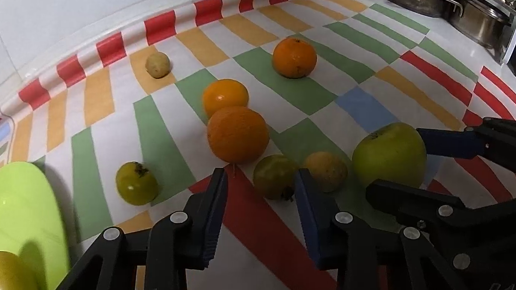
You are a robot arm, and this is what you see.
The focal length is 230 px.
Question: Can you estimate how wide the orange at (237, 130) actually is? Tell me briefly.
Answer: Around 3.8 cm across.

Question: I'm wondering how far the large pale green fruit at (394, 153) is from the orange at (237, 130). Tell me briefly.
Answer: Roughly 9.1 cm in a straight line.

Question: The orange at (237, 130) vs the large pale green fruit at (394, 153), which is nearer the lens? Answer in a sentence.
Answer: The large pale green fruit is the nearer one.

